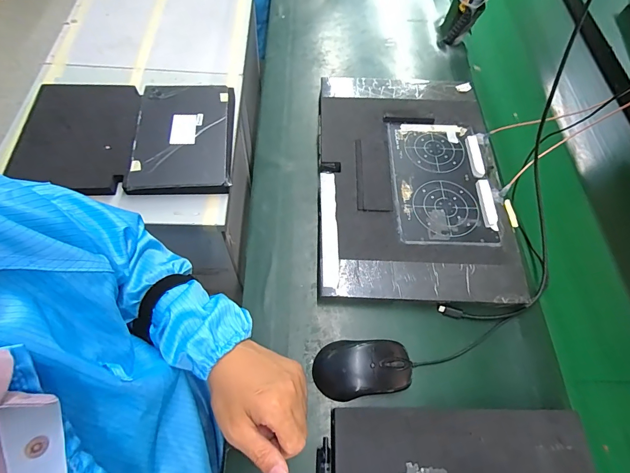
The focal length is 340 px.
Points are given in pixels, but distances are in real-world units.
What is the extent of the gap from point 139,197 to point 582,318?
2.351 ft

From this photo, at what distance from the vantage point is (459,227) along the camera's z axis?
1.487 ft

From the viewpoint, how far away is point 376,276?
42.3 centimetres

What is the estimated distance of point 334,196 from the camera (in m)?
0.474

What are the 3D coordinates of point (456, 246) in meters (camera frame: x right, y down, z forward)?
(0.186, 0.013, 0.444)

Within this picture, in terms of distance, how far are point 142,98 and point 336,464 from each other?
2.300 ft

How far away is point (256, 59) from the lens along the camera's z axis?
0.903m

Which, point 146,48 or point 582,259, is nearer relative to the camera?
point 582,259

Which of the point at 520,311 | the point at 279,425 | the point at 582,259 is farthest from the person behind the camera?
the point at 582,259

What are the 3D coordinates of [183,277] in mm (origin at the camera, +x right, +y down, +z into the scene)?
(-166, 51, 428)

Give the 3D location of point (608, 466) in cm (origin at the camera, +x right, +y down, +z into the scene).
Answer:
(32.1, 25.1, 37.0)

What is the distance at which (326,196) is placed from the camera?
18.64 inches

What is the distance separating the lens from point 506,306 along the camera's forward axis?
1.402 ft

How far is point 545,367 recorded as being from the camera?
0.402 meters

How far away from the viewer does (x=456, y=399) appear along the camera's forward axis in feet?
1.262

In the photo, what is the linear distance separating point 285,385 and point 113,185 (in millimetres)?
474

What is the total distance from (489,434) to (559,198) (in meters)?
0.347

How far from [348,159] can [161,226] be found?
1.121ft

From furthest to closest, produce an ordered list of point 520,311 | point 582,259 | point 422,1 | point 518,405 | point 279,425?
1. point 422,1
2. point 582,259
3. point 520,311
4. point 518,405
5. point 279,425

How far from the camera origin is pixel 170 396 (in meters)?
0.370

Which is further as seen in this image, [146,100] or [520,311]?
[146,100]

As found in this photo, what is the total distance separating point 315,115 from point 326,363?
393mm

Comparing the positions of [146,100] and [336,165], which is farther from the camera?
[146,100]
